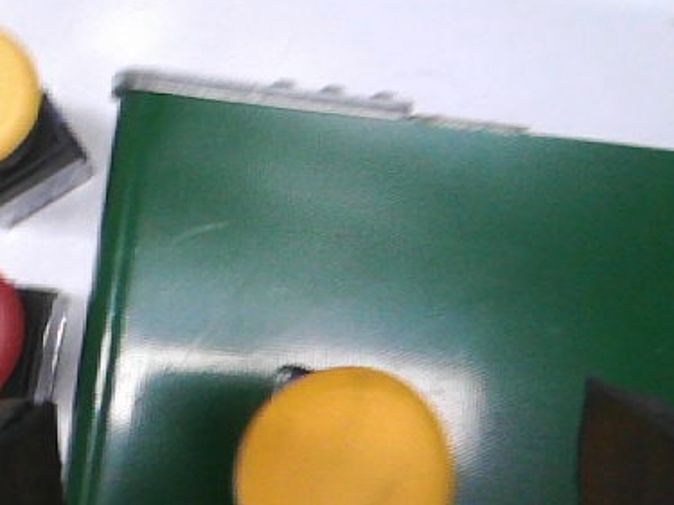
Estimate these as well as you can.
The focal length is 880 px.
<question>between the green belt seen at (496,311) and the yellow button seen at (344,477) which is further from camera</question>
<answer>the green belt</answer>
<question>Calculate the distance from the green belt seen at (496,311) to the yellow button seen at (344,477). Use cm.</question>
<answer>approximately 9.0 cm</answer>
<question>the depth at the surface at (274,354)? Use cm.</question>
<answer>approximately 22.9 cm</answer>
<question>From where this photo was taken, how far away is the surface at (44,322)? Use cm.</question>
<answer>approximately 25.6 cm</answer>
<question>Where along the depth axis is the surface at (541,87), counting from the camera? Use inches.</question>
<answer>approximately 12.6 in</answer>
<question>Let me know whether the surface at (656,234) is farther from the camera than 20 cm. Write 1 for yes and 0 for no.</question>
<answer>1</answer>
